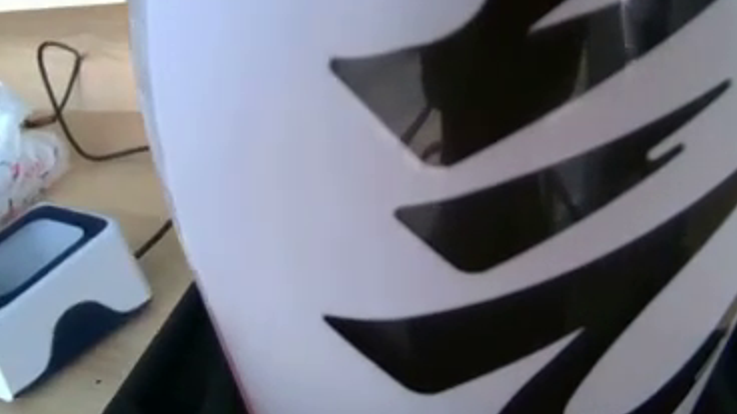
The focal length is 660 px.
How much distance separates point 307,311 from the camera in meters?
0.065

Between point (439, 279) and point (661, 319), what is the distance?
24 millimetres

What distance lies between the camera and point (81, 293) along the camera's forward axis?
0.405m

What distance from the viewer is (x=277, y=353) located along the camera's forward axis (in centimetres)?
7.1

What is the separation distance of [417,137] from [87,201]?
65.0cm

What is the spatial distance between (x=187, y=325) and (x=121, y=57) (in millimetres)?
754

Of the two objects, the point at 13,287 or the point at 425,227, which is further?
the point at 13,287

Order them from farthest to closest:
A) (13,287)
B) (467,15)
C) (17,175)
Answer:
(17,175), (13,287), (467,15)

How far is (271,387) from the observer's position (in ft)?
0.248

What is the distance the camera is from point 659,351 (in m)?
0.067

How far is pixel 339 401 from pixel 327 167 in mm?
28

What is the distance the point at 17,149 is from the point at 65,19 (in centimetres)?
20.6

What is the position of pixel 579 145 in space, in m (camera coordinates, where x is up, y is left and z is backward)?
(0.005, -0.018, -0.055)

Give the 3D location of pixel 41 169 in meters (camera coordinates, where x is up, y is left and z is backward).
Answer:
(0.036, 0.319, -0.662)

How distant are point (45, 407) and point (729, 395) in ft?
1.243

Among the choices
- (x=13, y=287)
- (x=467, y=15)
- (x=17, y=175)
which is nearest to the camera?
(x=467, y=15)

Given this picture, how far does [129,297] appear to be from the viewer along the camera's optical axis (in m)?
0.433

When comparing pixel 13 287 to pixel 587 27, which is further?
pixel 13 287

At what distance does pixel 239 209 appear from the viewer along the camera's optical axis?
6.3cm

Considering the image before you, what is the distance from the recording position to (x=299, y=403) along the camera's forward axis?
74mm

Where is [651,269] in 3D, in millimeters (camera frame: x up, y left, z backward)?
(-6, -27, -61)

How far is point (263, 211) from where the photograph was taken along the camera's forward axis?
0.061 metres

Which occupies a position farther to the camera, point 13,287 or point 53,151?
point 53,151
